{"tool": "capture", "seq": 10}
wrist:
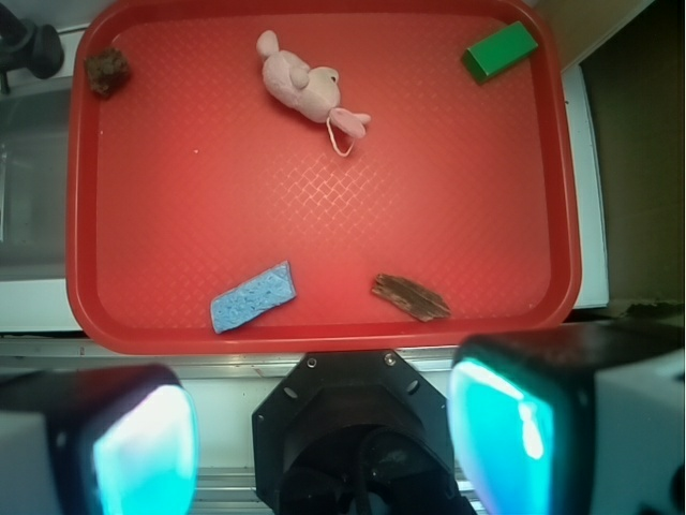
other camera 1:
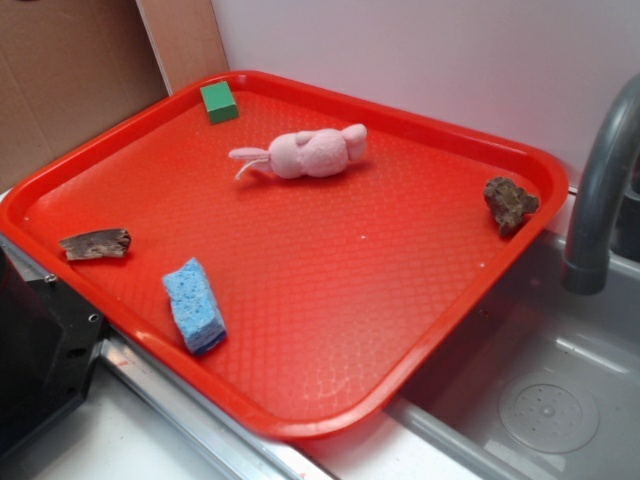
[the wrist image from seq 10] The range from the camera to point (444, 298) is 11in.
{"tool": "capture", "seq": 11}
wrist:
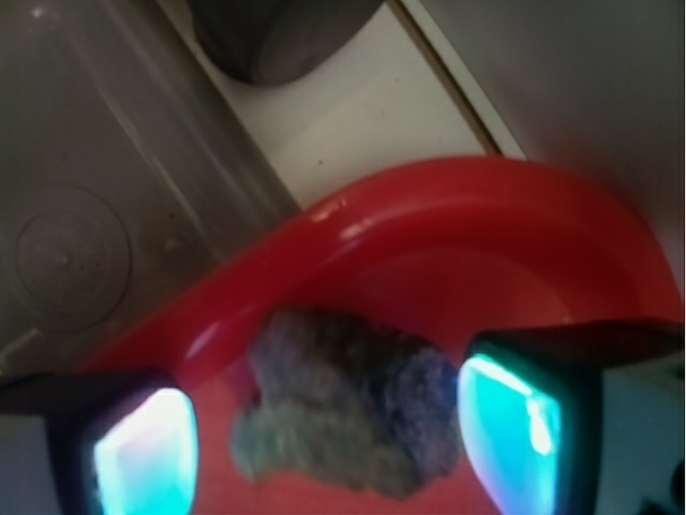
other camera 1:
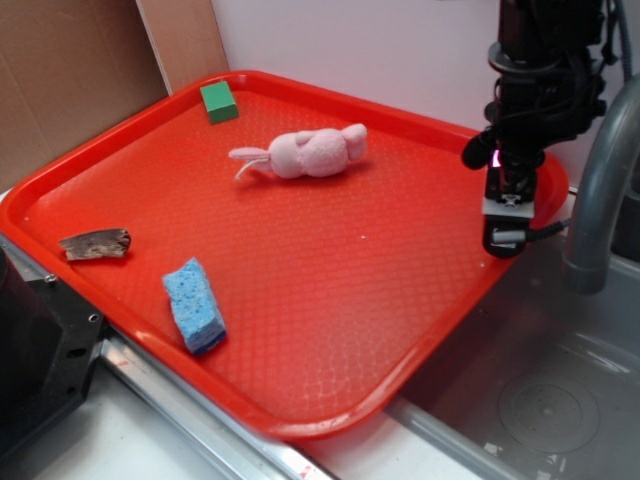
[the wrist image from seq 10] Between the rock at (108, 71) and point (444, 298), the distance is 13in.
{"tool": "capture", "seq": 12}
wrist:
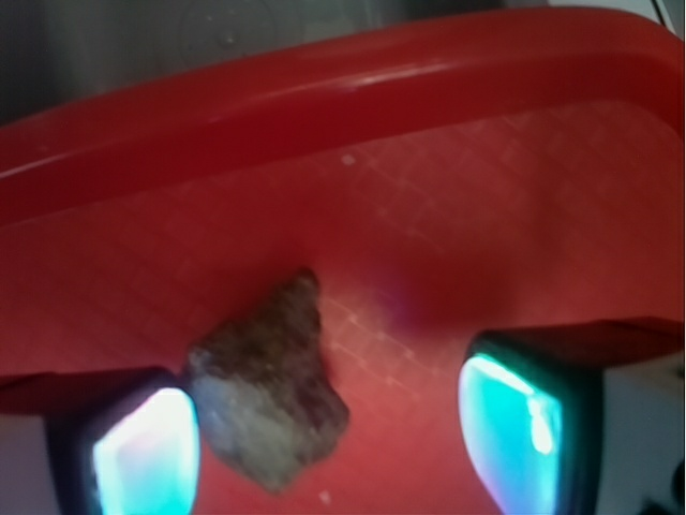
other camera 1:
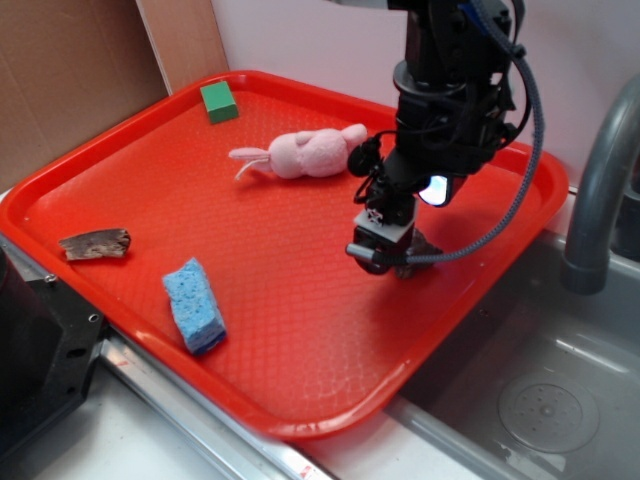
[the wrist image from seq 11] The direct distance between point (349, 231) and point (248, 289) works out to 1in.
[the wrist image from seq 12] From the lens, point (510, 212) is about 4in away.
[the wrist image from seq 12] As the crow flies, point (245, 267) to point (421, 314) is 2in.
